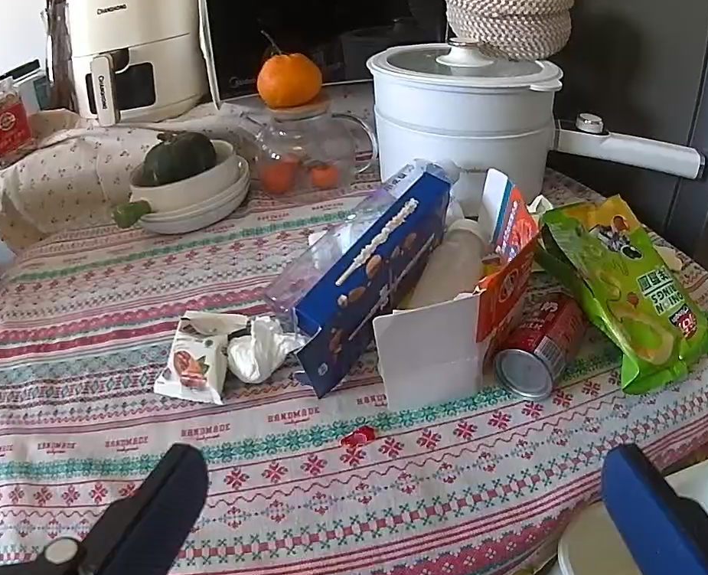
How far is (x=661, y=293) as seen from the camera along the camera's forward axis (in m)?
0.350

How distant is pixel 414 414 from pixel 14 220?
742 millimetres

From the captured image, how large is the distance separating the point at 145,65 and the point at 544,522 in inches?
31.02

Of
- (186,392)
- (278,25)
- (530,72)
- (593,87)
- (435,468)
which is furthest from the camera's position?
(593,87)

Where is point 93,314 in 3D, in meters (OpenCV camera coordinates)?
(-0.290, 0.025, 0.466)

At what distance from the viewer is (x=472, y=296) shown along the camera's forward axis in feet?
0.879

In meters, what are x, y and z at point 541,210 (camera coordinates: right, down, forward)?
(0.198, -0.085, 0.470)

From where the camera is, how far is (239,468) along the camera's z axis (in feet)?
1.032

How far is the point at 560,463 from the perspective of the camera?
0.293 meters

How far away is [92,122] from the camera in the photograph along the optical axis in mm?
676

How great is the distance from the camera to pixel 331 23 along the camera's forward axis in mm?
591

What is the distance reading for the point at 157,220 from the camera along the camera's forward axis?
0.556 metres

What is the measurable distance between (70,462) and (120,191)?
0.484 meters

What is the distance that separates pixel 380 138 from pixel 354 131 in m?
0.051

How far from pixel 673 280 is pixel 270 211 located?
1.561 ft

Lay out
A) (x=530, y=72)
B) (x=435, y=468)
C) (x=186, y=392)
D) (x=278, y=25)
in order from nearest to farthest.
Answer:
(x=435, y=468) → (x=186, y=392) → (x=530, y=72) → (x=278, y=25)

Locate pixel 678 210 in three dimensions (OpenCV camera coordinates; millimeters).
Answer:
(456, -118, 548)

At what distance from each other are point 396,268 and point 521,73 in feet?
1.035

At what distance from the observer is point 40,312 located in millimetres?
477

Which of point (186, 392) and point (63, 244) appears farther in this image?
point (63, 244)

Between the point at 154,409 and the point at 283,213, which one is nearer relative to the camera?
the point at 154,409

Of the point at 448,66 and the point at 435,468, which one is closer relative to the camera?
the point at 435,468

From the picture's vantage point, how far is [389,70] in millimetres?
476
